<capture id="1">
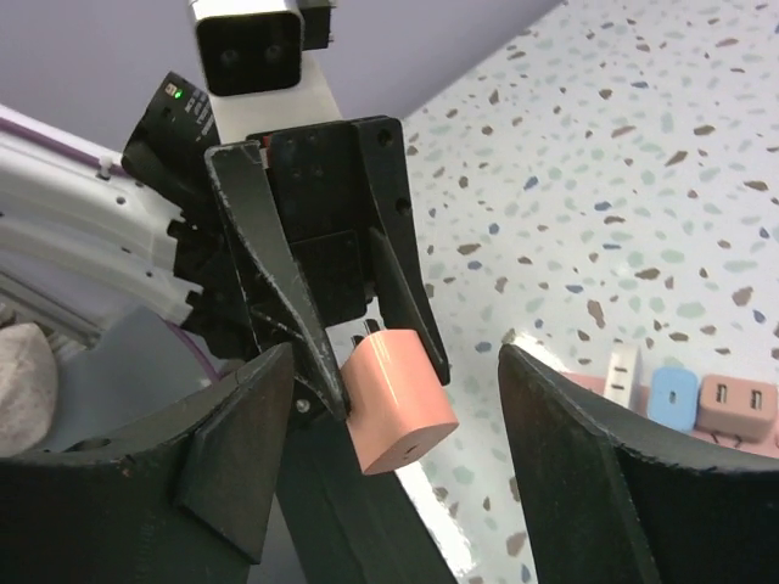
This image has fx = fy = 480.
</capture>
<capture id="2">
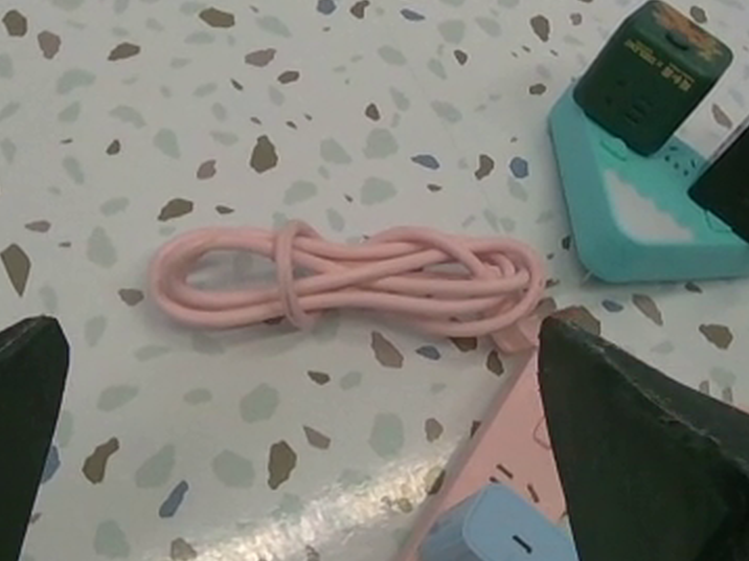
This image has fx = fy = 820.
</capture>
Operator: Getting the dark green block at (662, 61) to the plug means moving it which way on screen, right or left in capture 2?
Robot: left
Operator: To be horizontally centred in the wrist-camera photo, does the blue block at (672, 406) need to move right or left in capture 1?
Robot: left
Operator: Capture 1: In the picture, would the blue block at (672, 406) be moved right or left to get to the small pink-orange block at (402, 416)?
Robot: left
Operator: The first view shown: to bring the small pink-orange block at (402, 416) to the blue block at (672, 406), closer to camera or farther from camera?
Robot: farther
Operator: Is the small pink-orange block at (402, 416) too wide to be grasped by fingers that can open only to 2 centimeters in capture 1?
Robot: yes
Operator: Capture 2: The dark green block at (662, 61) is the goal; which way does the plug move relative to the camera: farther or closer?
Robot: farther
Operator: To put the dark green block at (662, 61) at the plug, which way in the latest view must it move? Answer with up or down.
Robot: down
